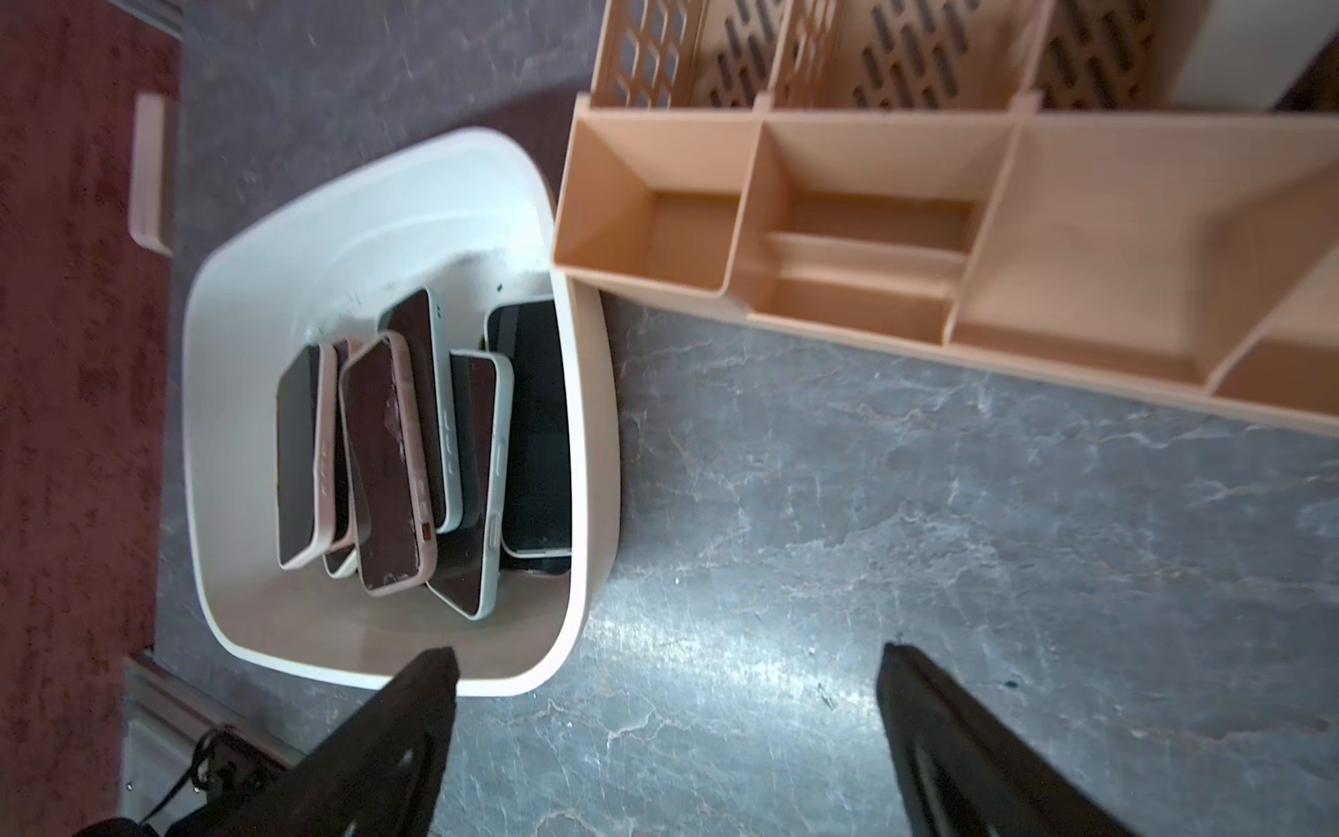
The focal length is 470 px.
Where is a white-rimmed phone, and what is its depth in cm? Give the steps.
Position in the image: (304, 393)
Edge pixels: (305, 346), (305, 563)
Size in the image = 563 − 346 = 217 px
Real size ≈ 15.4 cm
Distance = focal length × real size / size in the image = 470 × 15.4 / 217 = 33.4 cm
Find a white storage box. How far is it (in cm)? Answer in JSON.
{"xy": [443, 216], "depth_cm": 32.4}
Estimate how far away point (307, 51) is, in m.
0.456
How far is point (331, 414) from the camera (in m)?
0.354
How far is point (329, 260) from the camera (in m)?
0.362
